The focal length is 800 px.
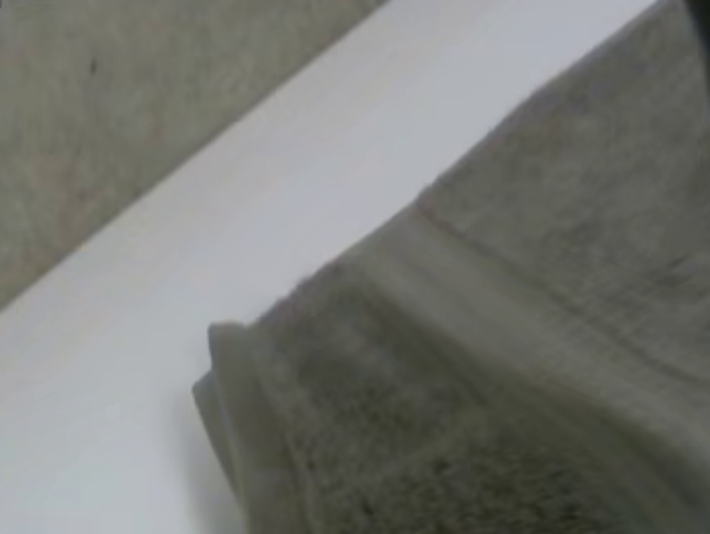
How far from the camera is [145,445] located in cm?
38.3

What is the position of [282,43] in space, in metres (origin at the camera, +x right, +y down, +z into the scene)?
(-0.057, -0.177, 0.619)

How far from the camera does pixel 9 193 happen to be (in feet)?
1.853

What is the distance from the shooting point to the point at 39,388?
469 mm

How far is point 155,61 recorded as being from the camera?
58.1cm

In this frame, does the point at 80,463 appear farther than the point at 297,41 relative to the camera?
No

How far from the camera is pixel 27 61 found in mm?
542

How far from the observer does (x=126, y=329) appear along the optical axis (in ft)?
1.539

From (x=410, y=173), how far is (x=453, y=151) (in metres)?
0.026

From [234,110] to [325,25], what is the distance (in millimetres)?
101

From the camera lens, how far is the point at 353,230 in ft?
1.393

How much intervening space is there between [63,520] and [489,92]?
1.033 ft

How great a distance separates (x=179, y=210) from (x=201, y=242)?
0.200 feet

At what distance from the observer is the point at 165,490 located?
1.155ft

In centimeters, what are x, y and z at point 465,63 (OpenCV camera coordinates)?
(6.7, -12.5, 49.1)

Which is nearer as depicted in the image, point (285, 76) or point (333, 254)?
point (333, 254)

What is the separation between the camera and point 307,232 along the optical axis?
1.474 feet

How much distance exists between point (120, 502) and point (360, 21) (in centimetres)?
42.9

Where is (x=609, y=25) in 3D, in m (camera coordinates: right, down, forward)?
(0.135, -0.130, 0.433)

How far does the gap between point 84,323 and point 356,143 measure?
0.684 ft

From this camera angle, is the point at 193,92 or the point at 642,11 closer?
the point at 642,11
